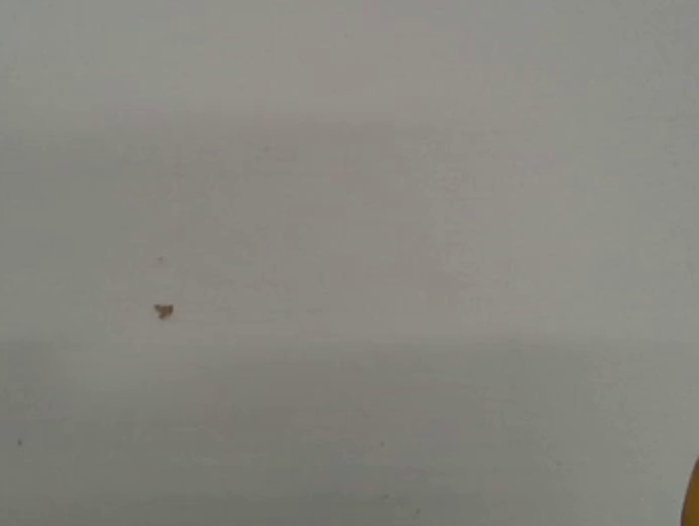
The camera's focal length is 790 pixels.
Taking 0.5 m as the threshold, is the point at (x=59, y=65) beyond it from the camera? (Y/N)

N.

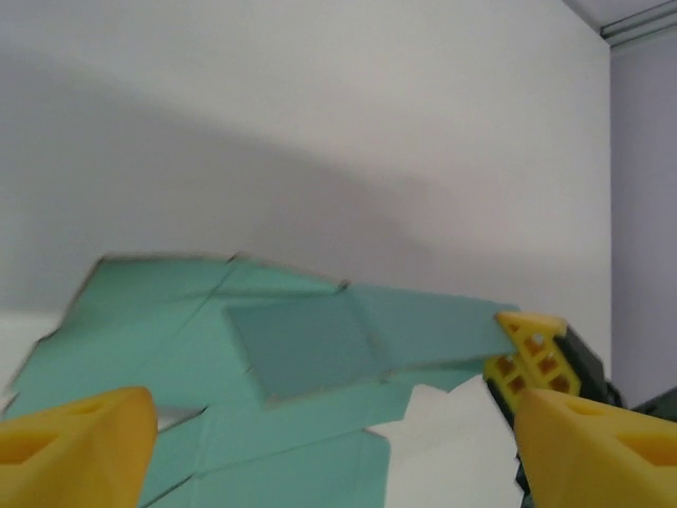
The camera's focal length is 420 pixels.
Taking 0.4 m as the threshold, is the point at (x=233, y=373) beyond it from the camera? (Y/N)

N.

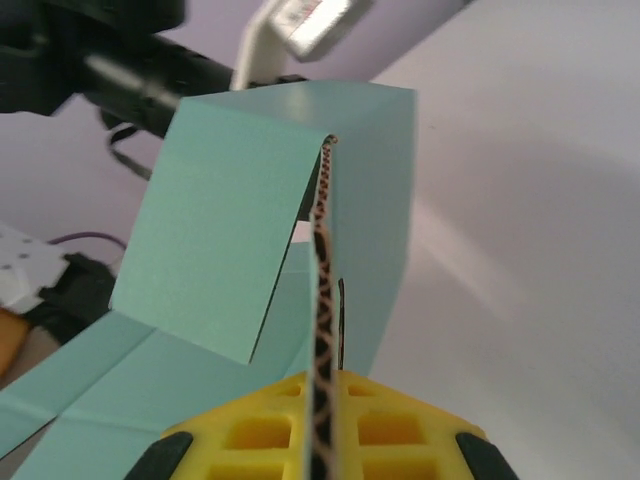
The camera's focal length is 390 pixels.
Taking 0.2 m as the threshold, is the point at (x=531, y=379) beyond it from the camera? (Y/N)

Y.

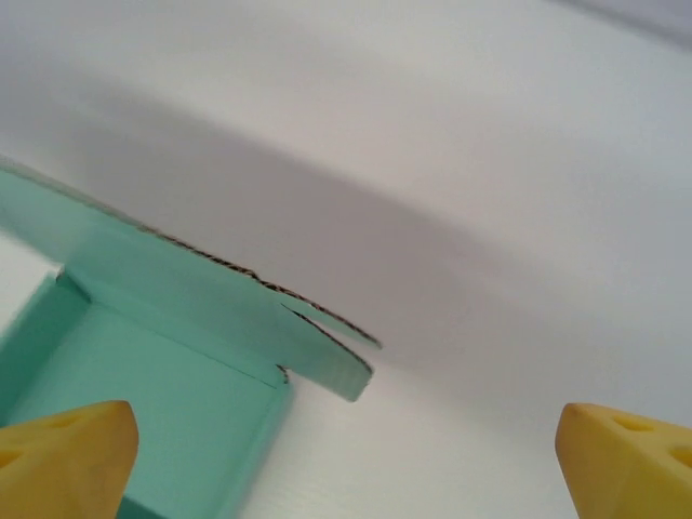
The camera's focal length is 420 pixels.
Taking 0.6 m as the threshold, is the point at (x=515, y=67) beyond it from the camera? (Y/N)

N.

